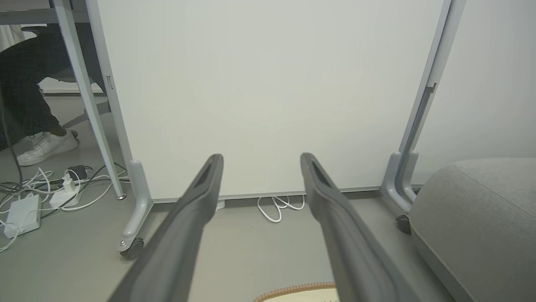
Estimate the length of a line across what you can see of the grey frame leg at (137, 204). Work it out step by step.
Physical size ≈ 23.2 cm
Endpoints: (132, 242), (143, 168)
Apparent size = √((143 − 132)² + (242 − 168)²) = 75 px
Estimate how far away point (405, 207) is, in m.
0.76
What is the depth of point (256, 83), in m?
0.61
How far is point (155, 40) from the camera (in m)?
0.54
